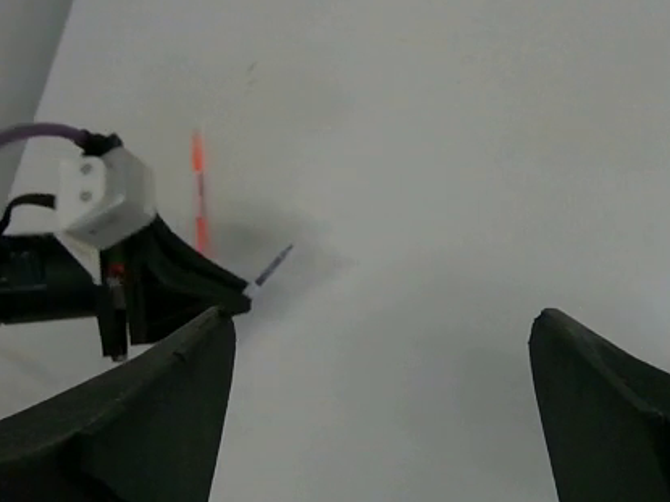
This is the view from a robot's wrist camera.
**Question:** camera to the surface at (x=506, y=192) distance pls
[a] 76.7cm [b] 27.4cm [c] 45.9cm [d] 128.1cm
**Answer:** c

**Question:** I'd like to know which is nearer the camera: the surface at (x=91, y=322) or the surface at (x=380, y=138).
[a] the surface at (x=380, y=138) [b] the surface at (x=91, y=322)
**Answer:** a

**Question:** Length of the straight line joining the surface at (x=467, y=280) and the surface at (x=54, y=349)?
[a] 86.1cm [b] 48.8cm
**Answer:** b

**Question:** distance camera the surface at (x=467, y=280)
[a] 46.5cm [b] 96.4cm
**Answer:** a

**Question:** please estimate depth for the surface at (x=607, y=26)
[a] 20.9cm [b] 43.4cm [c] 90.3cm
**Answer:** b

